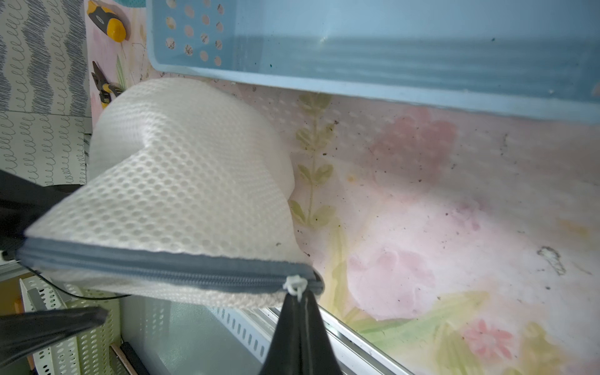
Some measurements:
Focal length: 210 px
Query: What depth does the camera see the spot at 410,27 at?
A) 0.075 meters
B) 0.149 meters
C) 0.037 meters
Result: B
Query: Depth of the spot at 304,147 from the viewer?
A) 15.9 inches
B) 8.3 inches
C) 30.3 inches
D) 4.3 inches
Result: B
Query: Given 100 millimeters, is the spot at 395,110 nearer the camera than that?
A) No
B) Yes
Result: A
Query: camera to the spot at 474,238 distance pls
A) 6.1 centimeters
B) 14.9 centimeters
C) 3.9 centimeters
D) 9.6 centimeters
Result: B
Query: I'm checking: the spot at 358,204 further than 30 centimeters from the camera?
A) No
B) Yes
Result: A
